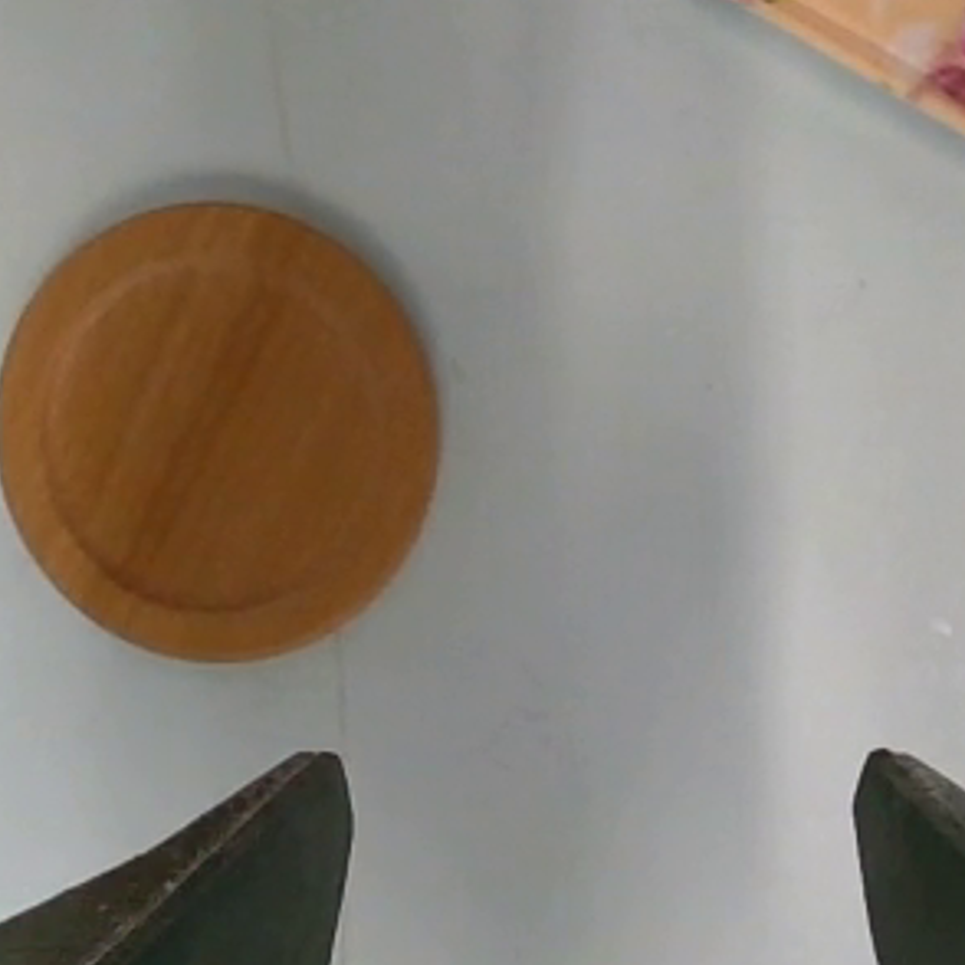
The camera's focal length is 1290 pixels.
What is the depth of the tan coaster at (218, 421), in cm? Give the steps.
Real span: about 8.8 cm
Opposite edges: (218, 205), (218, 658)
Apparent span = 658 - 205 = 453 px
Distance from the camera = focal length * real span / apparent span = 1290 * 8.8 / 453 = 25.1 cm
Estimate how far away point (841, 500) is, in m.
0.248
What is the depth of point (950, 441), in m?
0.245
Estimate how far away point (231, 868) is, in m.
0.107
